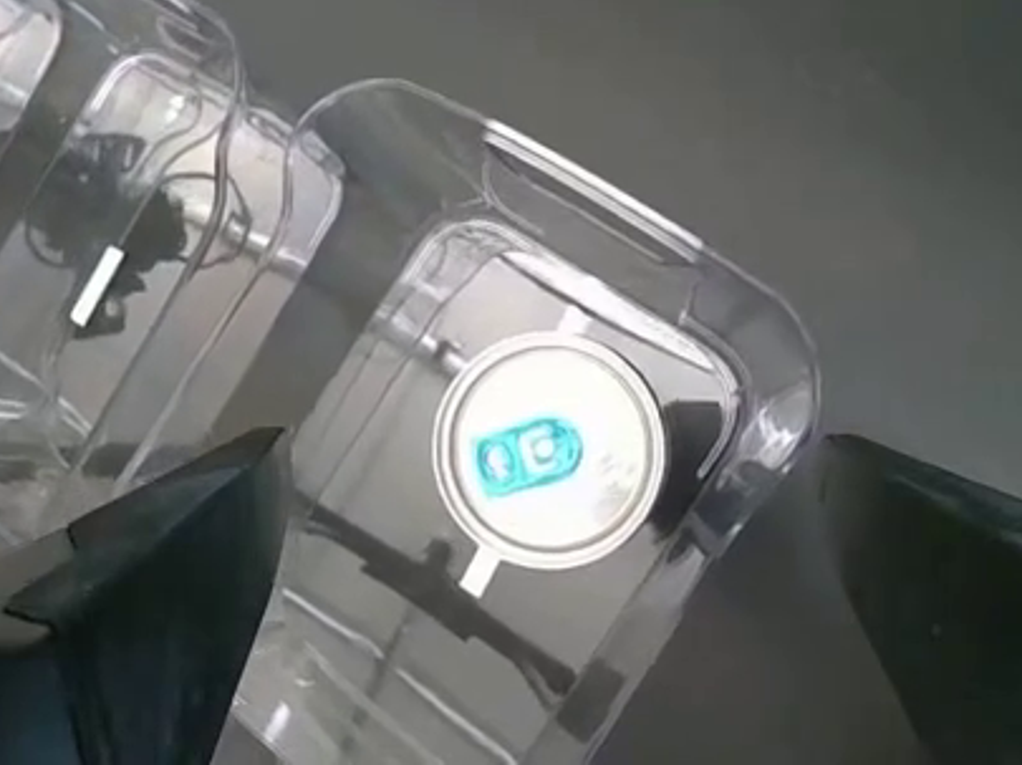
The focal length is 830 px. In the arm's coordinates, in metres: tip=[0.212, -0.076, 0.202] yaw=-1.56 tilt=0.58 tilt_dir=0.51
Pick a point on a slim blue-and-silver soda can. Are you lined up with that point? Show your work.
Slim blue-and-silver soda can: at (548, 450)
Going straight down, the gripper lands at: (630, 449)
Error right in the picture: about -0.018 m
Error up in the picture: about -0.001 m
Picture right, in the arm's axes = (cos(yaw), sin(yaw)) = (cos(-1.56), sin(-1.56)) = (0.011, -1.000)
Picture up, in the arm's axes = (-sin(yaw), cos(yaw)) = (1.000, 0.011)
Move = error right * picture right + error up * picture up = -0.018 * (0.011, -1.000) + (-0.001) * (1.000, 0.011) = (-0.001, 0.018) m
Target = tip + move = (0.212, -0.076) + (-0.001, 0.018) = (0.211, -0.058) m
Distance to move = sqrt((-0.001)^2 + 0.018^2) = 0.018 m
Lined up (within 0.02 m)? 0.018 < 0.02, so yes
